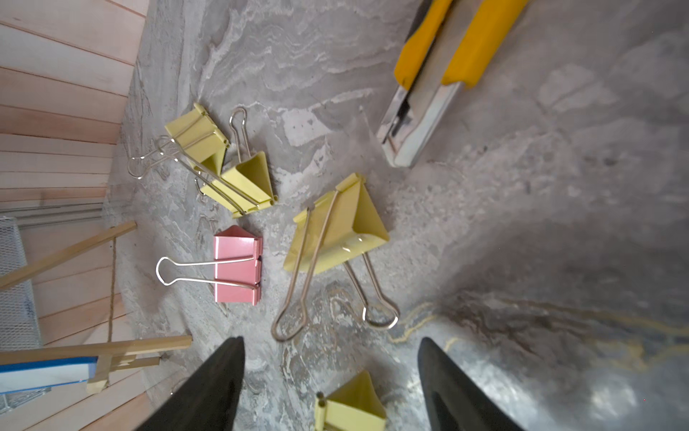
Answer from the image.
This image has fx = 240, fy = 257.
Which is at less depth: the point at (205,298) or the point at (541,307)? The point at (541,307), by the look of it.
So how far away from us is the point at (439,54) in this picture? About 7.6 centimeters from the camera.
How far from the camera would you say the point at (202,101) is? The point at (202,101) sits about 20.3 centimeters away.
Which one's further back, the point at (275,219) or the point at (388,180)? The more distant is the point at (275,219).
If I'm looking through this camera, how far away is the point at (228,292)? About 18.1 centimeters from the camera.
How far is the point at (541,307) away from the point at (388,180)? They're about 6.8 centimeters apart.
